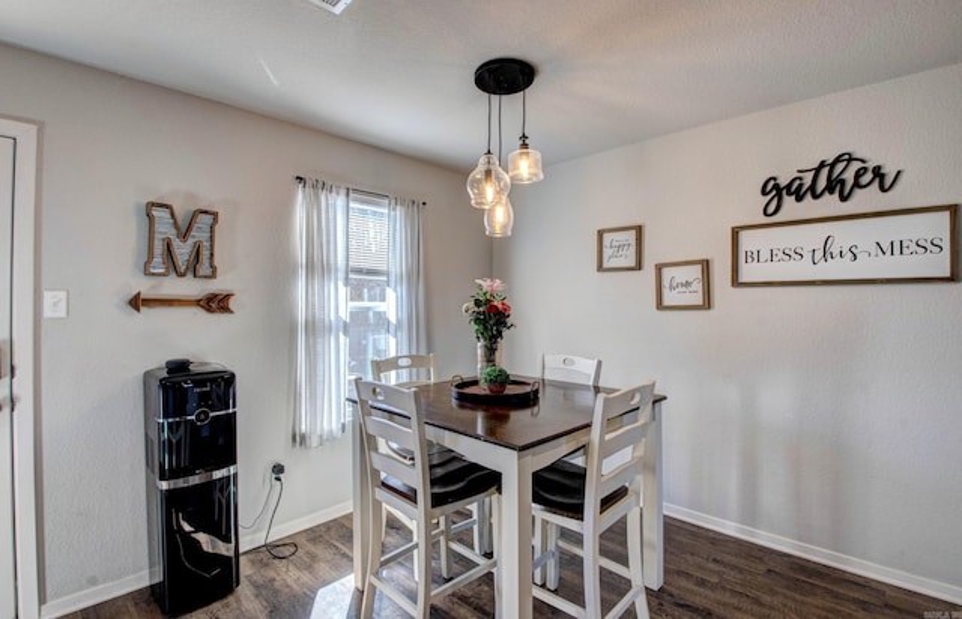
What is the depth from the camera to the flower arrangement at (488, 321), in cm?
217.0
